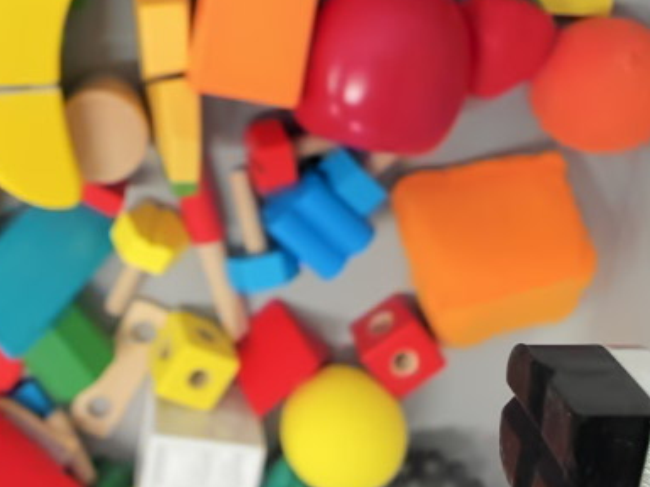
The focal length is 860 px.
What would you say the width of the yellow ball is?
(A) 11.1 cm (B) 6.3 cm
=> B
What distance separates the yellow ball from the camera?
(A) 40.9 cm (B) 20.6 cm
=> A
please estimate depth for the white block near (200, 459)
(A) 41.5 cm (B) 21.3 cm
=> A
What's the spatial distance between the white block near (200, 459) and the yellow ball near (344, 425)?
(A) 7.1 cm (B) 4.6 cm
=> A
